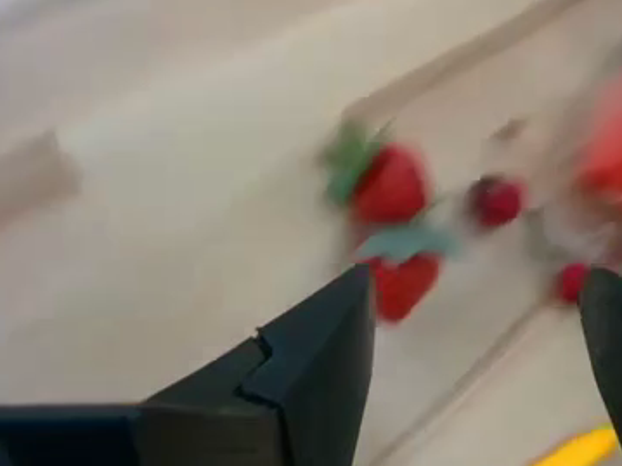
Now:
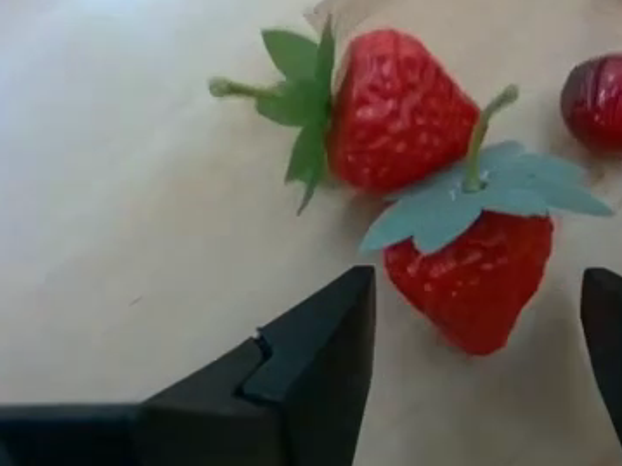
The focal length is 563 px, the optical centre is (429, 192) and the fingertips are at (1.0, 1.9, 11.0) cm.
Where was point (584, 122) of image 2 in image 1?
[480, 207]
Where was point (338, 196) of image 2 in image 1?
[343, 214]
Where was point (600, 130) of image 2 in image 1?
[486, 213]
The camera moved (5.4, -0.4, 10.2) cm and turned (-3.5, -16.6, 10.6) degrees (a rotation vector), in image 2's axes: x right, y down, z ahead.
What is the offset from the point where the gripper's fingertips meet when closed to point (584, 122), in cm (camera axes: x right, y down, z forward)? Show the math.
Match in image 1: (480, 207)
Lens distortion: small
With the camera's turn undone = (480, 207) rotated by (3.5, 16.6, -10.6) degrees = (652, 146)
Parallax in x = 652 - 584 = 68 px
Pixels from centre = 652 - 429 = 223 px
Depth = (focal length * move right - pixels from centre * move ahead) / parallax = (563 * 5.4 - 223 * 10.2) / 68 = (3040.2 - 2274.6) / 68 = 765.6 / 68 = 11.3 cm
Right of the camera = (x - centre x) * depth / focal length = (584 - 429) * 11.3 / 563 = 3.1 cm
Down from the camera = (y - centre y) * depth / focal length = (122 - 192) * 11.3 / 563 = -1.4 cm
From the fingertips = (right, down, depth) - fingertips = (3.1, -1.4, 11.3) - (1.0, 1.9, 11.0) = (2.1, -3.3, 0.3) cm
Between the fingers? no
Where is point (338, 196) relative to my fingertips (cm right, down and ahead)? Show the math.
Match in image 1: (343, 214)
Lens distortion: small
With the camera's turn undone = (343, 214) rotated by (3.5, 16.6, -10.6) degrees = (509, 180)
Parallax in x = 509 - 338 = 171 px
Pixels from centre = 509 - 429 = 80 px
Depth = (focal length * move right - pixels from centre * move ahead) / parallax = (563 * 5.4 - 80 * 10.2) / 171 = (3040.2 - 816) / 171 = 2224.2 / 171 = 13.0 cm
Right of the camera = (x - centre x) * depth / focal length = (338 - 429) * 13.0 / 563 = -2.1 cm
Down from the camera = (y - centre y) * depth / focal length = (196 - 192) * 13.0 / 563 = 0.1 cm
From the fingertips = (right, down, depth) - fingertips = (-2.1, 0.1, 13.0) - (1.0, 1.9, 11.0) = (-3.1, -1.8, 2.0) cm
Between the fingers? no
